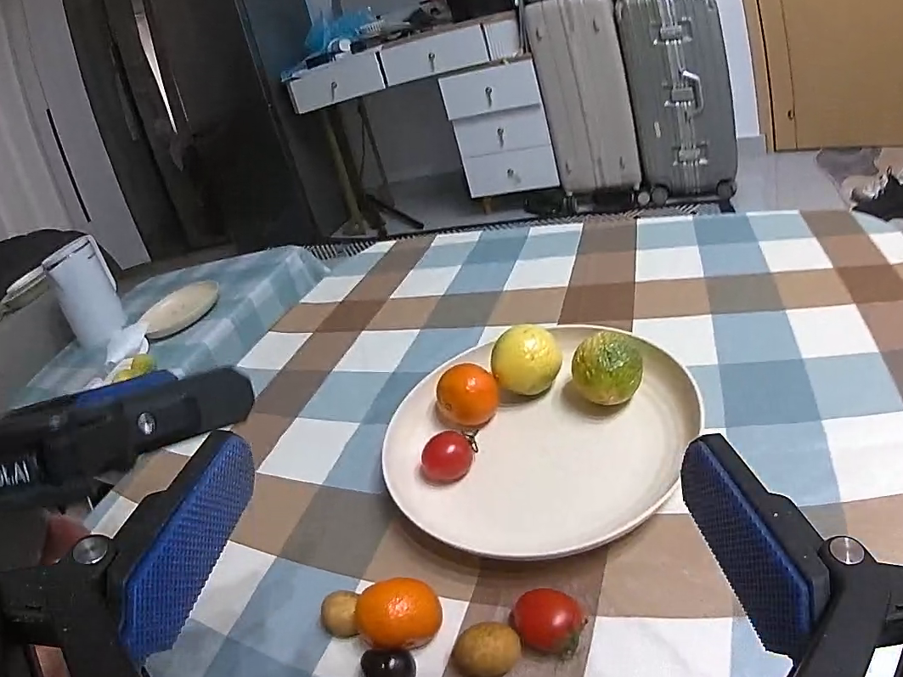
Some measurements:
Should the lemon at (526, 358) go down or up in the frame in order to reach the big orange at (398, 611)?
Down

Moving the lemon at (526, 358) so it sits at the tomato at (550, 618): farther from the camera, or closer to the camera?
Closer

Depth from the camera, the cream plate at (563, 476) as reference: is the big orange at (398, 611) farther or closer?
Closer

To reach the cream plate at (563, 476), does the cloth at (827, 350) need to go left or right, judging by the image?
Left

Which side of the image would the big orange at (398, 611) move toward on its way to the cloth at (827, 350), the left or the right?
Right

